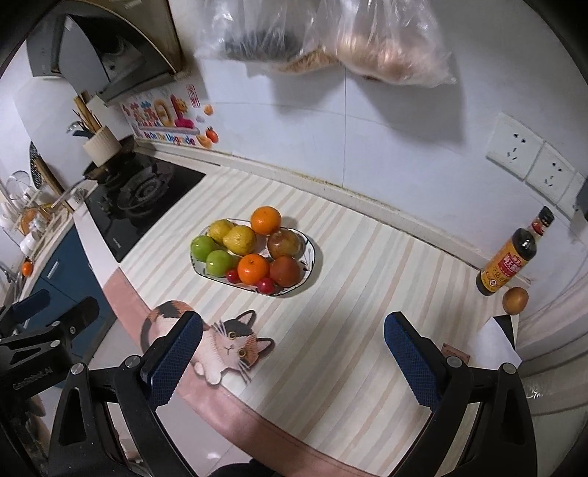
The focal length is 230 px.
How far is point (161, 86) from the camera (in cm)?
53.7
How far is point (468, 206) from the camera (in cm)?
33.8
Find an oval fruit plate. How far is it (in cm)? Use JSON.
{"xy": [305, 259], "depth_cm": 45.3}
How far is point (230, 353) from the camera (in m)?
0.374
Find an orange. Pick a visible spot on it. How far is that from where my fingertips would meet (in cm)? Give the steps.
Where the fingertips would meet: at (294, 312), depth ≈ 12.9 cm
Orange: at (266, 219), depth ≈ 44.7 cm
Forward = object depth - fingertip depth = 44.7 - 12.9 = 31.8 cm
Right of the fingertips ≈ -5.2 cm
Down from the fingertips ≈ -9.6 cm
Straight-line distance = √(forward² + right² + down²) = √(31.8² + (-5.2)² + (-9.6)²) = 33.6 cm
